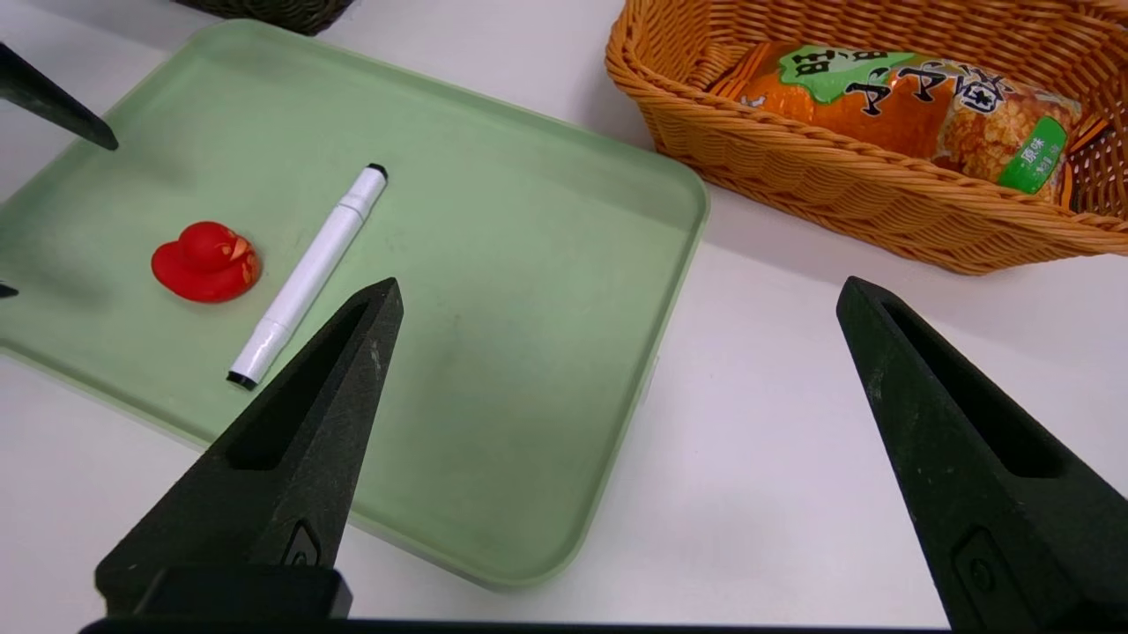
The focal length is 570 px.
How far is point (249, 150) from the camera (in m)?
0.370
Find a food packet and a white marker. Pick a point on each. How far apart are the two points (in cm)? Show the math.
Food packet: at (926, 106), depth ≈ 30.7 cm
White marker: at (300, 291), depth ≈ 30.9 cm
Difference in the image plane ≈ 35.4 cm
Depth difference = 30.9 − 30.7 = 0.2 cm
Total distance = √(difference in the image plane² + depth difference²) = √(35.4² + 0.2²) = 35.4 cm
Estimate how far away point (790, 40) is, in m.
0.406
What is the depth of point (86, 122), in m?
0.268
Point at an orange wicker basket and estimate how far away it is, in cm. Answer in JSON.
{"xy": [946, 218], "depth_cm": 29.9}
